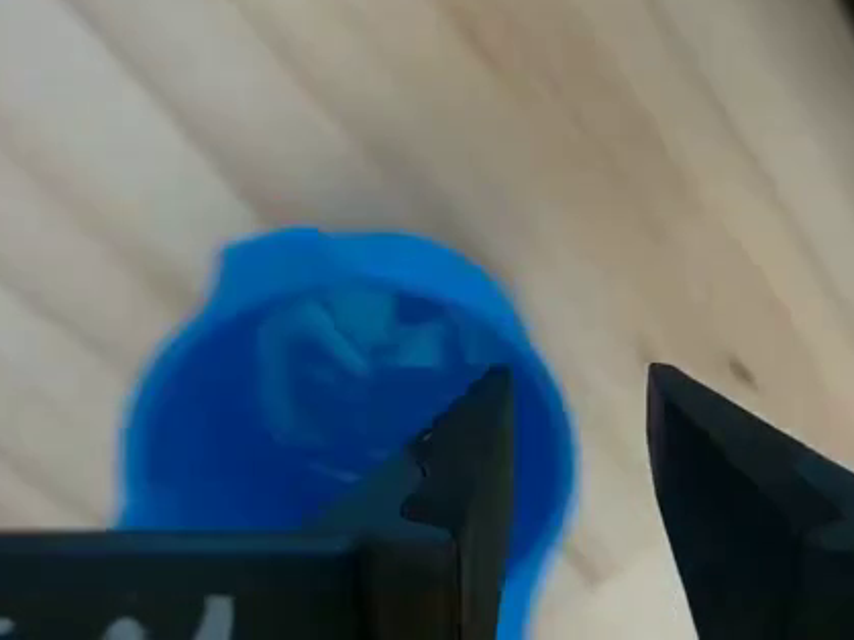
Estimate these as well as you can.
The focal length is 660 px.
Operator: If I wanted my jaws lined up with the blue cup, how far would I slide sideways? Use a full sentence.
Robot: The horizontal offset in the image from the tool tip to the blue cup is 5.1 centimeters to the left.
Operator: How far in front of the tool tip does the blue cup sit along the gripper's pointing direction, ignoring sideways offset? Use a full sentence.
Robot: The gripper's remaining advance to be level with the blue cup is 4.7 centimeters.
